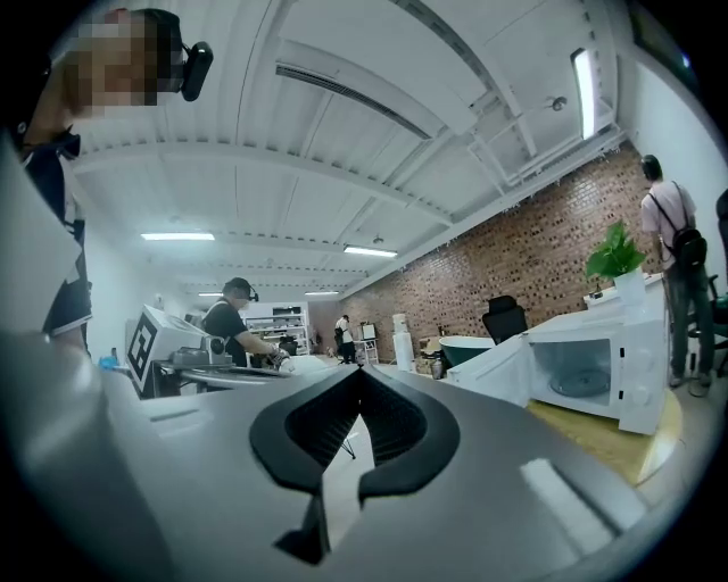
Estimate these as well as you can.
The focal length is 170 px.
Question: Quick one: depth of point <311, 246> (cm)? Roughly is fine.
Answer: 335 centimeters

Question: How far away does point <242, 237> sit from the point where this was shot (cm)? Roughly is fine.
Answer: 268 centimeters

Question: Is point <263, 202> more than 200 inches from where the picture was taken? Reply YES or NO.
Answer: NO

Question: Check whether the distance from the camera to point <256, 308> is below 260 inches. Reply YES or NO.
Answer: YES

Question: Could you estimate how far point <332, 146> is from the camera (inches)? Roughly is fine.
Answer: 60 inches

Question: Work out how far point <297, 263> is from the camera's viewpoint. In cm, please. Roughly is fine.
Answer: 423 centimeters

